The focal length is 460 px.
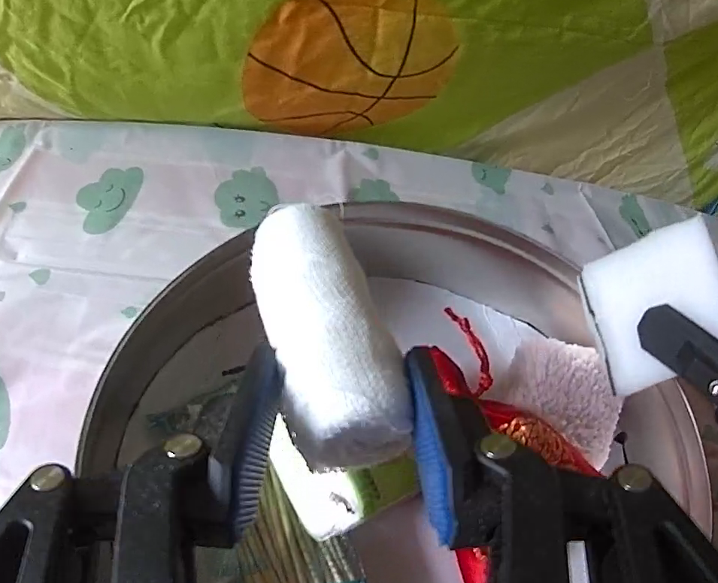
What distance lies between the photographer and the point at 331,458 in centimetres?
10.5

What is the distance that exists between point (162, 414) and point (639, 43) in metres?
0.42

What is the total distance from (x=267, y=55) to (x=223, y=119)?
67 mm

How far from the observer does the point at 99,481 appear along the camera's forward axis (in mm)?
73

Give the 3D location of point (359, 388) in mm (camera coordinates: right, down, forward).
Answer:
(0, 22, 101)

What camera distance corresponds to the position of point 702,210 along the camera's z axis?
48.2cm

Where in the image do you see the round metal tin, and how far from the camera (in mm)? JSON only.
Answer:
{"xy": [144, 353], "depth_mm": 169}

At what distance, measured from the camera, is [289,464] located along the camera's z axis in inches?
5.70

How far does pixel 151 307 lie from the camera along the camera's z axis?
0.16 metres

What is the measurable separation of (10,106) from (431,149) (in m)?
0.36

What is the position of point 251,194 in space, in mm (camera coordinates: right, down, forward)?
(-75, -67, 308)

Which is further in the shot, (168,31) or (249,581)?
(168,31)

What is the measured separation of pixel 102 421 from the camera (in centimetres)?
13.9

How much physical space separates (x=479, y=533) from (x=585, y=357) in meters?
0.18

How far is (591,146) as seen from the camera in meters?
0.40

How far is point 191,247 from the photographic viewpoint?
0.881ft

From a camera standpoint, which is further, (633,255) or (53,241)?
(53,241)

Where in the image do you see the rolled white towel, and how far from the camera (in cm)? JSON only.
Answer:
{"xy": [328, 331], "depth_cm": 11.1}
